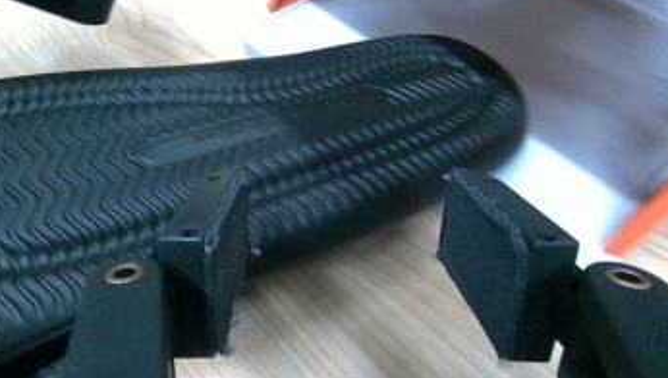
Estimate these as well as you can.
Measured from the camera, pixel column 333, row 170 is 15.5 cm away.
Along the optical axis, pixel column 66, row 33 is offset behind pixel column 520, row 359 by 19.7 cm.
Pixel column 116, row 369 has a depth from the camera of 4.8 cm.
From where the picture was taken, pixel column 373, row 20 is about 27.7 cm away.
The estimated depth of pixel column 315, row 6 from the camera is 28.4 cm.
